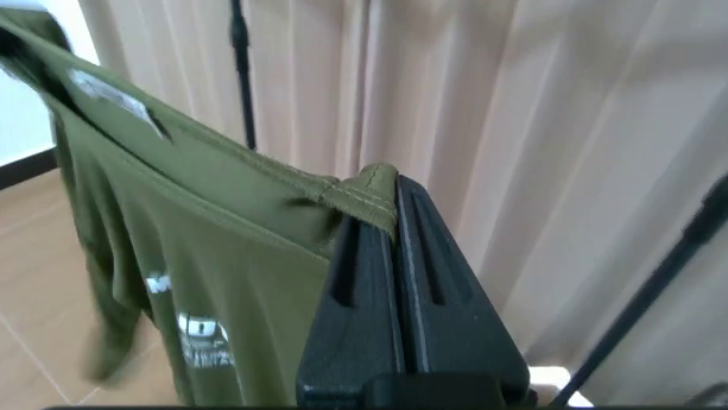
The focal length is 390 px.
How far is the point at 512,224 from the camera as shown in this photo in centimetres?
89.4

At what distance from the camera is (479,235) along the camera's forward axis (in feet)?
3.179

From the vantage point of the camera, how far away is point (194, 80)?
1.040 m

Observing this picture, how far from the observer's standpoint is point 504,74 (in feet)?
2.364

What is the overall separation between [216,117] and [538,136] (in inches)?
31.86

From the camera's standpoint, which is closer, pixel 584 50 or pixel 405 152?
pixel 584 50

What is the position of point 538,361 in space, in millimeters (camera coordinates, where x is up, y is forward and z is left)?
(-452, 1121, -503)

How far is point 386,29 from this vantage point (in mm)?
750

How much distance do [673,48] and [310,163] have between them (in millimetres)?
770

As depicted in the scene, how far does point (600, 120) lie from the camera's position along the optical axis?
2.290 ft

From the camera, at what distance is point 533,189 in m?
0.817

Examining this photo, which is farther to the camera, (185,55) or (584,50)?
(185,55)

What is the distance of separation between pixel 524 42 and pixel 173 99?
0.948 metres

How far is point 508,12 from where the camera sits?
0.660 meters

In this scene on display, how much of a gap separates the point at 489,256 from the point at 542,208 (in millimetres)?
193

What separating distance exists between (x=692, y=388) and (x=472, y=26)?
2.607 ft

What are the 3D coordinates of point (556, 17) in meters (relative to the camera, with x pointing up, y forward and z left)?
(0.303, 0.621, -0.310)

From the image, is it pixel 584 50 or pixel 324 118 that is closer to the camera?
pixel 584 50

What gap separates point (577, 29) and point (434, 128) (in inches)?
12.08

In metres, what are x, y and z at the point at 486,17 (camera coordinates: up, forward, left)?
(0.326, 0.669, -0.212)

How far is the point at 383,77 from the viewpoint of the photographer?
81.5 centimetres
